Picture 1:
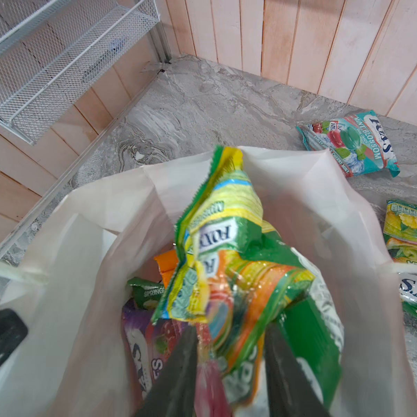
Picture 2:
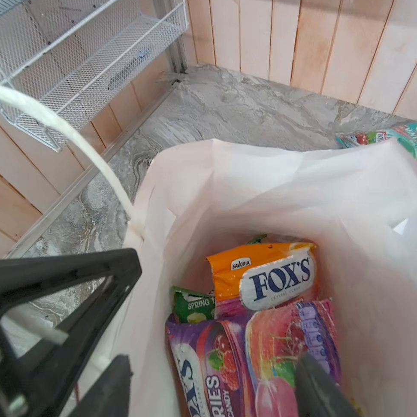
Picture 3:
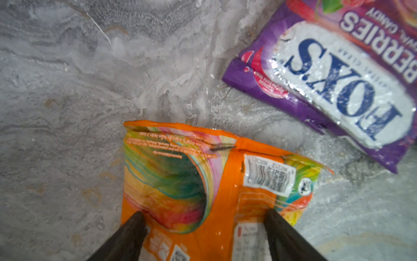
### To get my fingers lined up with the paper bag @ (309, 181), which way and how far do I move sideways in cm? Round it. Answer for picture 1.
right 6 cm

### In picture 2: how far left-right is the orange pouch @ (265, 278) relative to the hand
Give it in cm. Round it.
right 5 cm

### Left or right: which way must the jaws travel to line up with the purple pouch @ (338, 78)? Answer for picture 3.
right

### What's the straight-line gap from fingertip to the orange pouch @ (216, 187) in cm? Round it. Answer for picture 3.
about 3 cm

